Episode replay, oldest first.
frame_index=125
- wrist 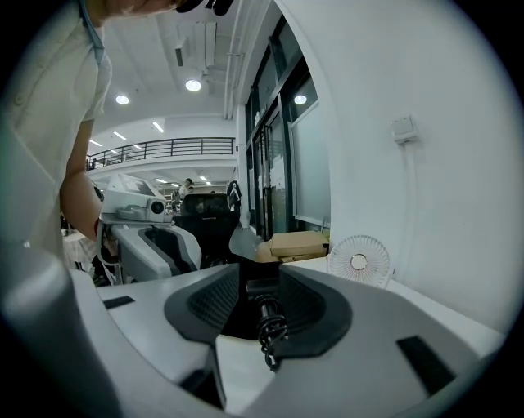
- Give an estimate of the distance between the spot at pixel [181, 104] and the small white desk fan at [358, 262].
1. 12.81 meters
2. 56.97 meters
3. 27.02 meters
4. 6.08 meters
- 4. 6.08 meters
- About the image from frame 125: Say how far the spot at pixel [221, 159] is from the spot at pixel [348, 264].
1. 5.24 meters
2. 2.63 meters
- 1. 5.24 meters
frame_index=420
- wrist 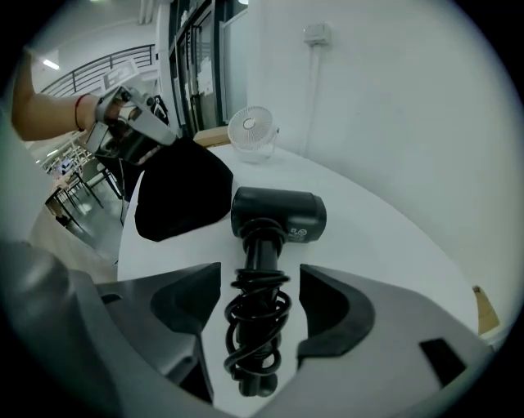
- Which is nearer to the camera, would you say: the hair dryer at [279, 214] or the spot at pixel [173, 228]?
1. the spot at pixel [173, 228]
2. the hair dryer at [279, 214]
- 2. the hair dryer at [279, 214]
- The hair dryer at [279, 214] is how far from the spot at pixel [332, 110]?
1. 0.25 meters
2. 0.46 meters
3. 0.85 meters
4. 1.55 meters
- 2. 0.46 meters
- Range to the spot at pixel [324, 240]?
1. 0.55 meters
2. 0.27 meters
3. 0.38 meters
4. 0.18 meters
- 4. 0.18 meters
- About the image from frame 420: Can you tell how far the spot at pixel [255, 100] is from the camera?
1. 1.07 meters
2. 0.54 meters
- 2. 0.54 meters
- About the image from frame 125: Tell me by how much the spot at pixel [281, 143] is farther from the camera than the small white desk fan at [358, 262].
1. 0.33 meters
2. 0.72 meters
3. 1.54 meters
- 3. 1.54 meters
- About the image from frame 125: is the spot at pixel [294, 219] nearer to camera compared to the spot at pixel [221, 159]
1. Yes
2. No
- 1. Yes
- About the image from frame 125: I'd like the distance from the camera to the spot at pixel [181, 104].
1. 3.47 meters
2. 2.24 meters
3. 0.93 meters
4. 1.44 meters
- 1. 3.47 meters
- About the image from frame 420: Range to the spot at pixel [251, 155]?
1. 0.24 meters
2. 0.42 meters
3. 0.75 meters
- 2. 0.42 meters
